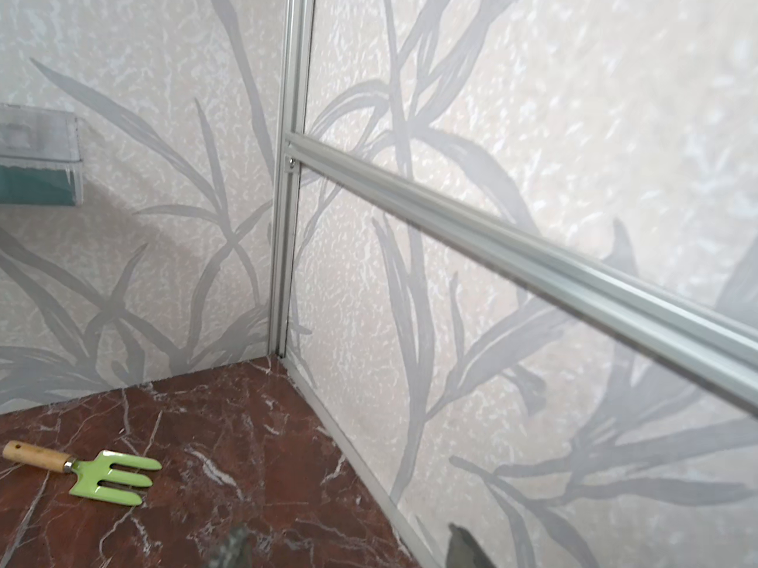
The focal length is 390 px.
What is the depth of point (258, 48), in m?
0.590
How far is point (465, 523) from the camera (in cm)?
47.4
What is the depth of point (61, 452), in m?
0.548
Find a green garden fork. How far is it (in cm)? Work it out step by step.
Pixel: (96, 470)
Edges: (6, 458), (151, 484)
Size in pixels = sqrt((151 - 6)**2 + (484 - 458)**2) = 147 px
True size ~ 18.5 cm
Depth = focal length * true size / size in pixels = 390 * 18.5 / 147 = 49.1 cm
